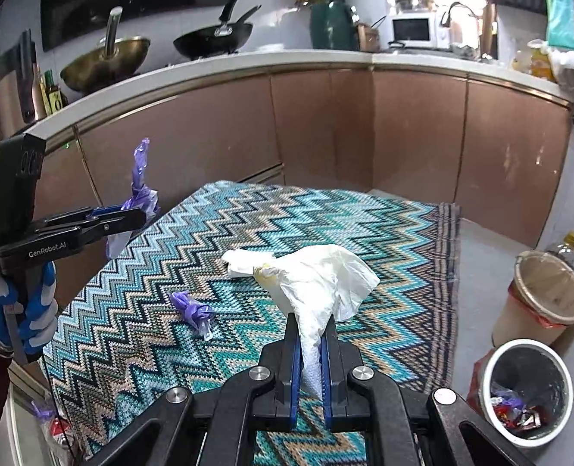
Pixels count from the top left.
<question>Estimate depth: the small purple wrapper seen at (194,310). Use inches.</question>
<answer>11.3 inches</answer>
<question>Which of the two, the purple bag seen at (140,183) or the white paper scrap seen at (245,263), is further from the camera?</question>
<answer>the white paper scrap</answer>
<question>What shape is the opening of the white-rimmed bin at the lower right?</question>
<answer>It is round.</answer>
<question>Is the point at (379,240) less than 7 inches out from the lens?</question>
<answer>no</answer>
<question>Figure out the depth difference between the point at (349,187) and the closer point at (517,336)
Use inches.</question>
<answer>28.7 inches</answer>
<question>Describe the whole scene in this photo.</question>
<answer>A table covered with a patterned cloth in a kitchen holds a crumpled white piece and a purple wrapper, with black gripper jaws reaching in from the bottom. On the left, another black gripper holds a purple wrapper, near a hand in a blue and white glove. Behind the table is a curved counter with pans and other kitchen items on it, and bins stand on the floor to the right.</answer>
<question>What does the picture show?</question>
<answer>It shows black grippers working around crumpled wrappers and a white scrap at a cloth-covered table in a kitchen.</answer>
